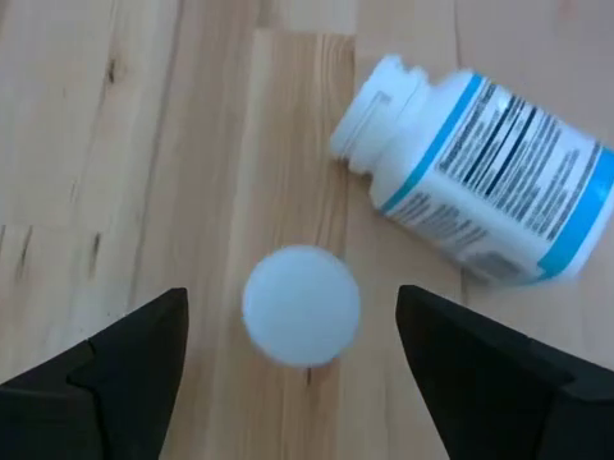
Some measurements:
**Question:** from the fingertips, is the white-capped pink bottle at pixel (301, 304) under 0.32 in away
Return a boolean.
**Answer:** false

